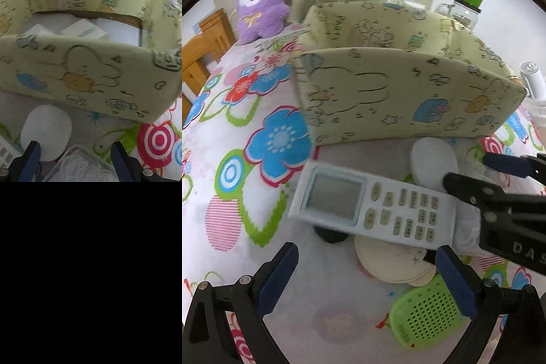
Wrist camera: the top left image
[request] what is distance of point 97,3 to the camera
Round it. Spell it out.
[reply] Eighteen centimetres.
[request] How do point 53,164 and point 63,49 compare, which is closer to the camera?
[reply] Point 63,49.
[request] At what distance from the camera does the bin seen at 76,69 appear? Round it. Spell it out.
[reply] Eight centimetres.
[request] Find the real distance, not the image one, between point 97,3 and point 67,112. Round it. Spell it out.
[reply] Fifteen centimetres.
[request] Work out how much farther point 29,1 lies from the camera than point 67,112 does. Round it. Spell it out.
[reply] Three centimetres.
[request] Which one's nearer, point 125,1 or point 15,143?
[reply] Point 15,143.
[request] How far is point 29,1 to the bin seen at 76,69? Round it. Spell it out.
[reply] Nineteen centimetres.
